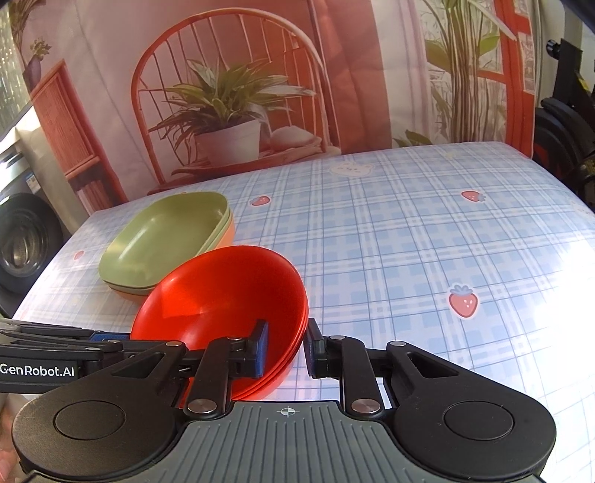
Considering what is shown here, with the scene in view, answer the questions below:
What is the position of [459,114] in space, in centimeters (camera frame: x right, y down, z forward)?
(37.5, -31.0, 44.8)

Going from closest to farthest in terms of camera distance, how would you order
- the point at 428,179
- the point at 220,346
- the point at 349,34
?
the point at 220,346, the point at 428,179, the point at 349,34

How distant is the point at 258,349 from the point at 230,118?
1.746 ft

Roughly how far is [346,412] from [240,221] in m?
0.315

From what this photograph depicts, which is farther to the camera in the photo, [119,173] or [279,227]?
[119,173]

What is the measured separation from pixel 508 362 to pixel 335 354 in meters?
0.148

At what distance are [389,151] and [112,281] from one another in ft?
1.455

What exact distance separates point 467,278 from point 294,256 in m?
0.165

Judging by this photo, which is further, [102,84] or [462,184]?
[102,84]

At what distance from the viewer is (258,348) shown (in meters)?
0.102

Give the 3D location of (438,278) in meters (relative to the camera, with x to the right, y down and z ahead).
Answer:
(0.129, 0.016, 0.209)

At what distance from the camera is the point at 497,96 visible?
38.6cm

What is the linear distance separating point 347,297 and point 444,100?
1.651 feet

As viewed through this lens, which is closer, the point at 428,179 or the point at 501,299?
the point at 501,299

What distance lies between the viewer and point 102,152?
56.0 cm

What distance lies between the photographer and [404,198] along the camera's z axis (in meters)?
0.302

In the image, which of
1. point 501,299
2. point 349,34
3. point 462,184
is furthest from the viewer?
point 349,34

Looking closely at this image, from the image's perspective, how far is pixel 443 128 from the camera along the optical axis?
48.3cm

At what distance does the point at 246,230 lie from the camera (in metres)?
0.331

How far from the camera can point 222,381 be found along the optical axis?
6.9cm

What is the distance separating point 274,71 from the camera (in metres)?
0.444

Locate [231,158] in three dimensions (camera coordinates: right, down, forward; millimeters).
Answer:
(-116, -220, 574)

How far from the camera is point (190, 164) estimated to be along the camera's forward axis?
59.4cm
